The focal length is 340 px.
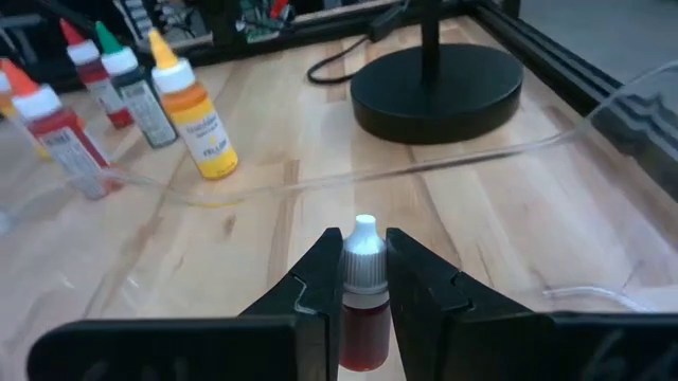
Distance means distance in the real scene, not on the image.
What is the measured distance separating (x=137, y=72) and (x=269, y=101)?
0.445 ft

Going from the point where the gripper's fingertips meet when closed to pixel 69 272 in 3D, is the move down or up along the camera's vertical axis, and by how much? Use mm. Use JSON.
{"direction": "down", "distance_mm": 41}

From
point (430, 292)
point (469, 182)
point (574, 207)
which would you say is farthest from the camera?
point (469, 182)

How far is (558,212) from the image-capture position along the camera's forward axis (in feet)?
0.67

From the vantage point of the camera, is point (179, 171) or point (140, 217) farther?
point (179, 171)

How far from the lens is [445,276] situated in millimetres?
72

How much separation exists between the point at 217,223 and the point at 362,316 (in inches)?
7.14

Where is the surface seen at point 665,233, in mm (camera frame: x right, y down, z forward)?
(173, 23, 179)

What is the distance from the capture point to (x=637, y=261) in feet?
0.56

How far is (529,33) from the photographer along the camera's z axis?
0.37 metres

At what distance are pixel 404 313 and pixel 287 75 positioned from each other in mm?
414

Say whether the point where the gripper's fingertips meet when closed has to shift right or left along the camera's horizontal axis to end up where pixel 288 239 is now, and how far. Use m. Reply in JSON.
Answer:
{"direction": "left", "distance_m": 0.043}

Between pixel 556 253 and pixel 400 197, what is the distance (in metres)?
0.10

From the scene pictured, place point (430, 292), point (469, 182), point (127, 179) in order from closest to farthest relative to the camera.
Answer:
point (430, 292) < point (469, 182) < point (127, 179)

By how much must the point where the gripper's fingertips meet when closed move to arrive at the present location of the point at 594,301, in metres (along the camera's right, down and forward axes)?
(0.111, 0.034, 0.051)

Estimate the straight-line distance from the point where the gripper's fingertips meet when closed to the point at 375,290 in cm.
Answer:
1.5

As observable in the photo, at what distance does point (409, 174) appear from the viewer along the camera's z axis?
10.07 inches

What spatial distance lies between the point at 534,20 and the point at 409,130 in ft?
9.89

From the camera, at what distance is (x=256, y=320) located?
3.6 cm

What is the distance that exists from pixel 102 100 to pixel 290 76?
8.83 inches

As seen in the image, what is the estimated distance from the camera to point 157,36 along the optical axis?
0.776ft

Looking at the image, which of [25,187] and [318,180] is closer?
[318,180]

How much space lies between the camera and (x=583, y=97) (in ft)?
0.87

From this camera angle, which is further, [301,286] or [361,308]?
[361,308]

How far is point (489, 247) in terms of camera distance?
194mm

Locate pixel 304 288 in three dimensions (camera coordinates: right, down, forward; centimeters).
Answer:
(-0.6, 2.0, 6.8)

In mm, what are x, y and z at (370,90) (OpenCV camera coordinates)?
(30, -90, 313)
